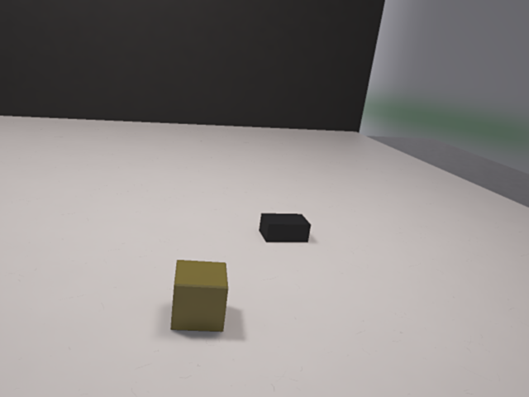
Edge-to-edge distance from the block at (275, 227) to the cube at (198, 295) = 16.2 centimetres
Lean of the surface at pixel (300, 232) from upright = 0 degrees
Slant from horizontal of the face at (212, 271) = 0 degrees
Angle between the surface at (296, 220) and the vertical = 89 degrees
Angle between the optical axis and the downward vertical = 71 degrees
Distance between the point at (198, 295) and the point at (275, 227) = 22.1 centimetres
